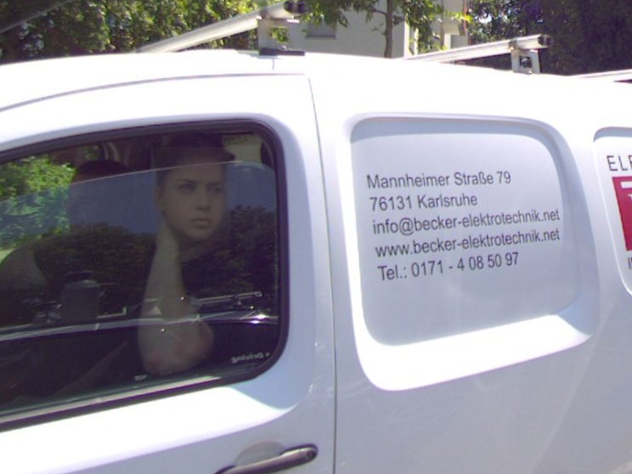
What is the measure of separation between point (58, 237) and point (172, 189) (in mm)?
1059

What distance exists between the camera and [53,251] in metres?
2.66

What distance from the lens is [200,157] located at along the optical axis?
85.5 inches

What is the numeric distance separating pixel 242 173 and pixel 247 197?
7 cm

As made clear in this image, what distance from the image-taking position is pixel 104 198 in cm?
181

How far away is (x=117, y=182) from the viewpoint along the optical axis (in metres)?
1.81

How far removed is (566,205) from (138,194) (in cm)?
121

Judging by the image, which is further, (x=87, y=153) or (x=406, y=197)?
(x=406, y=197)

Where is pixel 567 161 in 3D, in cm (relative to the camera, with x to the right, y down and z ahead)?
(75, -21, 244)

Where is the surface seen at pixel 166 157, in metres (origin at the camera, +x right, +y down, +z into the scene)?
(-0.36, -0.20, 2.20)

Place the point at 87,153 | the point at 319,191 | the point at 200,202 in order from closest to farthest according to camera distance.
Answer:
1. the point at 87,153
2. the point at 319,191
3. the point at 200,202

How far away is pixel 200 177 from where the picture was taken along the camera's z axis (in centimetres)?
182

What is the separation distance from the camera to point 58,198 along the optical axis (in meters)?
1.74

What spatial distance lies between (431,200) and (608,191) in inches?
26.9

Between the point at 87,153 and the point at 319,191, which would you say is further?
the point at 319,191

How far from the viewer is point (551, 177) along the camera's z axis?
242 centimetres

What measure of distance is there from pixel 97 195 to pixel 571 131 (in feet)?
4.56

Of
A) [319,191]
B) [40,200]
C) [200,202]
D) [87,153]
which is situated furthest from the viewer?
[200,202]

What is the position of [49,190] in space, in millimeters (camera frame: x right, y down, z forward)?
(-499, -92, 1753)

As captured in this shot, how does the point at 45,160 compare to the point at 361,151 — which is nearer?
the point at 45,160

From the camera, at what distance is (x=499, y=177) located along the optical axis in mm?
2307

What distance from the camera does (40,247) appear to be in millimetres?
2889

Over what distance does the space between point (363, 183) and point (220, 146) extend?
387 millimetres
